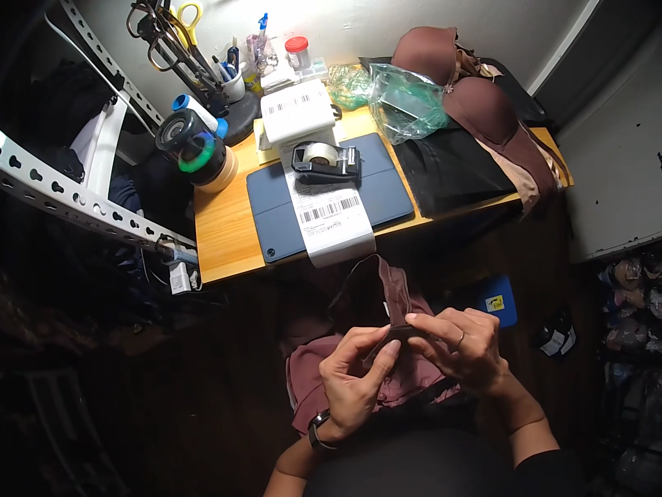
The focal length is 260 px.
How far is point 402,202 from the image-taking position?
37.4 cm

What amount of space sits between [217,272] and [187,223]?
0.21 metres

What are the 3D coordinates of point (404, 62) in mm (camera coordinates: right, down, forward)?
(133, -361, 377)

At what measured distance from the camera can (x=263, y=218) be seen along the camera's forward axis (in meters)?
0.39

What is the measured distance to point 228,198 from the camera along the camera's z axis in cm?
41.4

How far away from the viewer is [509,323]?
1.717ft

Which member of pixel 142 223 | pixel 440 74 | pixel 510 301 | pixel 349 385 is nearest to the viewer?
pixel 349 385

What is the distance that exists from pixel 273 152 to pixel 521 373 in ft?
4.55

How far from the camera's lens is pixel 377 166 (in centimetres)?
38.6

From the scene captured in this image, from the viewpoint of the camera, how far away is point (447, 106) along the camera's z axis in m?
0.38

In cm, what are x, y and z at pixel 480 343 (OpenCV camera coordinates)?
(13.3, 8.6, 18.8)

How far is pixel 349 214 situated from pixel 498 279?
0.49 m

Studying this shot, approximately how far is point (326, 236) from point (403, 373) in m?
0.29

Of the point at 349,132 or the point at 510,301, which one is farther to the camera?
the point at 510,301

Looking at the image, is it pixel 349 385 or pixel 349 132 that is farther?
pixel 349 132

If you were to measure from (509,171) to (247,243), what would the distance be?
1.576 ft

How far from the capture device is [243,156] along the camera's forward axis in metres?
0.43

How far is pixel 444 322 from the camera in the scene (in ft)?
0.66

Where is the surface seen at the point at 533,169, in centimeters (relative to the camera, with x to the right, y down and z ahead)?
(38.4, -15.5, 35.3)

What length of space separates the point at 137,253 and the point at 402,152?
0.60 metres

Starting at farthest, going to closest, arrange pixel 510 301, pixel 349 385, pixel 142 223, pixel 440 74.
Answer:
1. pixel 510 301
2. pixel 440 74
3. pixel 142 223
4. pixel 349 385

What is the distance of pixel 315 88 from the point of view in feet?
1.11
